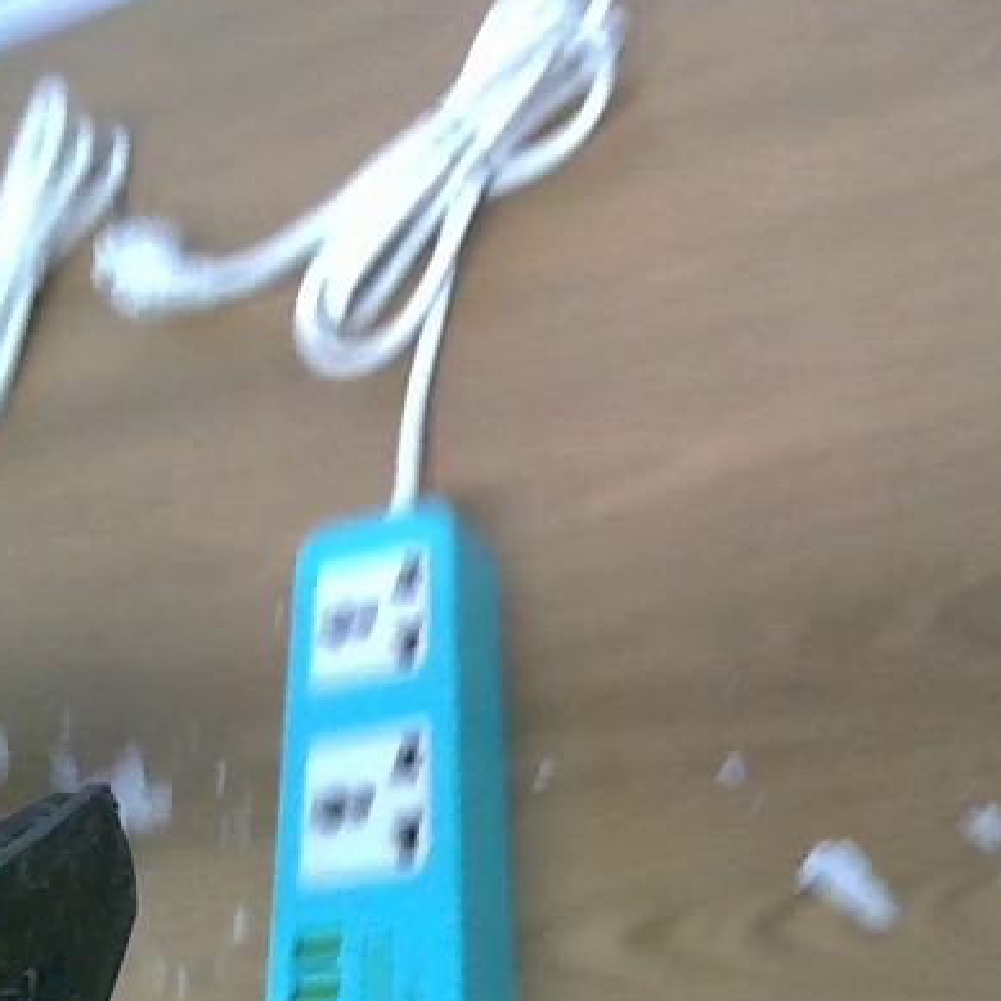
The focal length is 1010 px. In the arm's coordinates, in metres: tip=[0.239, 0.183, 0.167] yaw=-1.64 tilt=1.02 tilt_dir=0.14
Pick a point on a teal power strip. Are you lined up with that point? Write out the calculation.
Teal power strip: pixel (392, 940)
Where the gripper would land, going straight down: (813, 988)
Error right in the image ≈ -0.088 m
Error up in the image ≈ 0.010 m
Image right, in the arm's axes = (cos(yaw), sin(yaw)) = (cos(-1.64), sin(-1.64)) = (-0.069, -0.998)
Image up, in the arm's axes = (-sin(yaw), cos(yaw)) = (0.998, -0.069)
Move = error right × image right + error up × image up = -0.088 × (-0.069, -0.998) + 0.010 × (0.998, -0.069) = (0.016, 0.087) m
New position = tip + move = (0.239, 0.183) + (0.016, 0.087) = (0.255, 0.270) m
Distance to move = √(0.016² + 0.087²) = 0.088 m
Lined up (within 0.02 m)? 0.088 ≥ 0.02, so no
